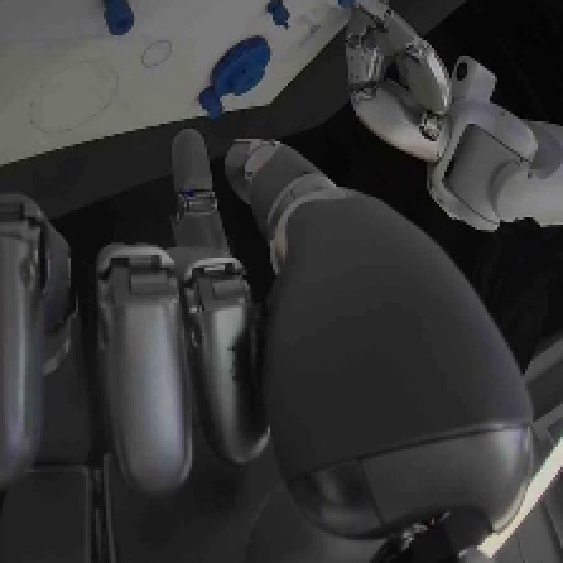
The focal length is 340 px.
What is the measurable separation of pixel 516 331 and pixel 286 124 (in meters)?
1.308

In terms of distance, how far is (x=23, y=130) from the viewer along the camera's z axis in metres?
0.173

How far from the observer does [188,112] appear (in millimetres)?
310

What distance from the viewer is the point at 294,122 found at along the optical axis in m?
0.614

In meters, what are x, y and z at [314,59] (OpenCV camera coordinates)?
(0.043, -0.226, 0.391)

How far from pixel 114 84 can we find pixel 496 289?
146.6 cm

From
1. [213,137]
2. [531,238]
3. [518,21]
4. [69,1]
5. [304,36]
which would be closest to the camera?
[69,1]

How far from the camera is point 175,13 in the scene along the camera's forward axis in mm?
163

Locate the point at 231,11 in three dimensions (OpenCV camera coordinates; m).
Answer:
(-0.035, -0.149, 0.202)

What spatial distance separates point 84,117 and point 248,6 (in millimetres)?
138

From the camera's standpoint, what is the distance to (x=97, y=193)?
1.125 ft

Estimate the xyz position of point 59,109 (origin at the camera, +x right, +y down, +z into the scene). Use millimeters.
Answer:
(-148, -86, 182)

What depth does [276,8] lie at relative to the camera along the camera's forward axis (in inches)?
8.95

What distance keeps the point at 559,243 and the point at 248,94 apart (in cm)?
142.1

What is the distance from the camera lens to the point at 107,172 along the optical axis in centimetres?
31.7

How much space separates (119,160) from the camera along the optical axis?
1.029 ft

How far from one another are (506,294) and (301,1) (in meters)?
1.391

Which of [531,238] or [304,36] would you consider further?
[531,238]

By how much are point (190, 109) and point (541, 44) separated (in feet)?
4.518

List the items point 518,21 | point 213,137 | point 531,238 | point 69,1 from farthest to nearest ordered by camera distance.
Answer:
point 531,238 > point 518,21 > point 213,137 > point 69,1

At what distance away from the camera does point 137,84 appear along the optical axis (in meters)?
0.217

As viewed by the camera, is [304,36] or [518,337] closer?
[304,36]

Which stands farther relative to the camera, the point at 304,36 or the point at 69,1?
the point at 304,36
